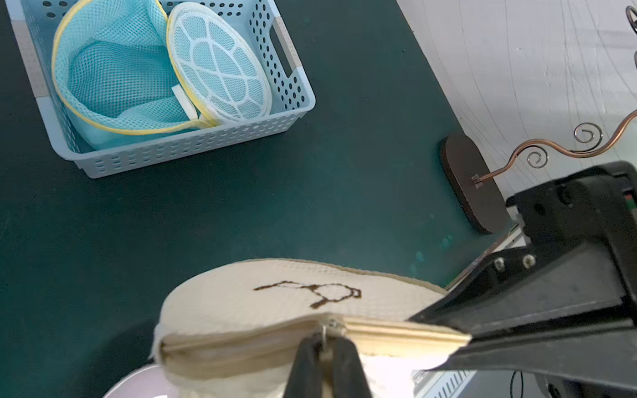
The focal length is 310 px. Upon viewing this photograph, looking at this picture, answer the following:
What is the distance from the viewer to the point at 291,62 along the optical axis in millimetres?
441

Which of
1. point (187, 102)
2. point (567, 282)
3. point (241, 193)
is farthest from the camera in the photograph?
point (241, 193)

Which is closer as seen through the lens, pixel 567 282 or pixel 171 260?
pixel 567 282

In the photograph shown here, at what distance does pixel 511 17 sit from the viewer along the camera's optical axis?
0.612 meters

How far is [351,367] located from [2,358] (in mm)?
382

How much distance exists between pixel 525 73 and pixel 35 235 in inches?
32.89

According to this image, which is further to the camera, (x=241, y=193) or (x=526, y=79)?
(x=526, y=79)

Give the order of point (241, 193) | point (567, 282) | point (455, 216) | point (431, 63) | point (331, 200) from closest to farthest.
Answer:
point (567, 282), point (241, 193), point (331, 200), point (455, 216), point (431, 63)

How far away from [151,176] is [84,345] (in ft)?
0.591

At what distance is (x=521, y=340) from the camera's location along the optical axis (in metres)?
0.109

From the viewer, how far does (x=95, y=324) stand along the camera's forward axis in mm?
333

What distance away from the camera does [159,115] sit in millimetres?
360

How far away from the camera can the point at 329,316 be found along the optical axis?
3.91 inches

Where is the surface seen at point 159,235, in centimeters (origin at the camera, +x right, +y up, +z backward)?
(-19.1, -4.1, -37.9)

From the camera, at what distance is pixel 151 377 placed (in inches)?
11.92

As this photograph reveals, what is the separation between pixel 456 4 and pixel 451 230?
1.625ft

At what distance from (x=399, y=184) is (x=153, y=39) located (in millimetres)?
438

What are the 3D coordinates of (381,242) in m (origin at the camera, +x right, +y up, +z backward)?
(0.107, -0.067, -0.520)

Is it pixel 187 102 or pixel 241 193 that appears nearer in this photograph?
pixel 187 102

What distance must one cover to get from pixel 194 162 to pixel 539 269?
401mm

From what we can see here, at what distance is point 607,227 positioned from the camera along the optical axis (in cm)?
11.4

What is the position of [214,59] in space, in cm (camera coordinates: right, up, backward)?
(-14.8, 18.7, -43.4)

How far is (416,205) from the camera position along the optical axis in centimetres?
57.7
